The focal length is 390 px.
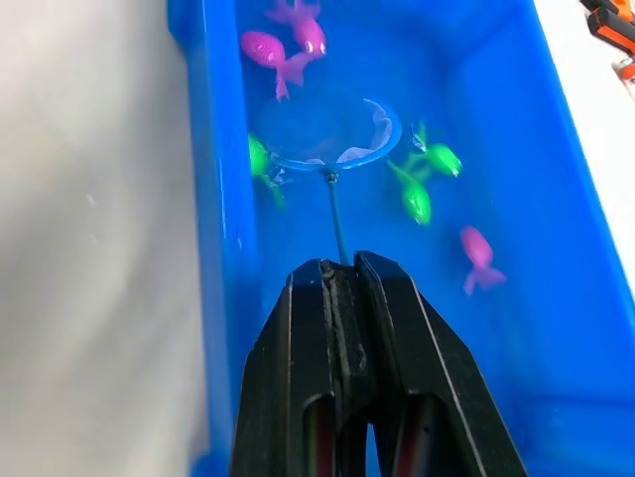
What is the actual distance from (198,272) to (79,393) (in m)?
0.060

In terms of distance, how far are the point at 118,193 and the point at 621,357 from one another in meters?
0.239

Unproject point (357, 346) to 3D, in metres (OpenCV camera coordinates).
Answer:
(0.007, 0.019, 0.066)

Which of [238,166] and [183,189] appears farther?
[183,189]

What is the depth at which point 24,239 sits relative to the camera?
14.2 centimetres

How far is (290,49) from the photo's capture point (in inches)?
7.95

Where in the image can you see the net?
(336, 135)

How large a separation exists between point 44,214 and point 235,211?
8.7cm

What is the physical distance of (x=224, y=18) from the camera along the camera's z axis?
0.135 metres

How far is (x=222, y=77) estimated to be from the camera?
12.7 cm

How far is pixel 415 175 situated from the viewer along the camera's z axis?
221 millimetres

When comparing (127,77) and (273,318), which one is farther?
(127,77)

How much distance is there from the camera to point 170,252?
16.4 centimetres

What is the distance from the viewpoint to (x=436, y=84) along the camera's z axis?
0.253 metres

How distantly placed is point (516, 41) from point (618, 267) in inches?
5.30

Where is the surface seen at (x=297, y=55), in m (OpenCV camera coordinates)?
(-0.010, -0.091, 0.195)

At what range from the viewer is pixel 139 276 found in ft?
0.514
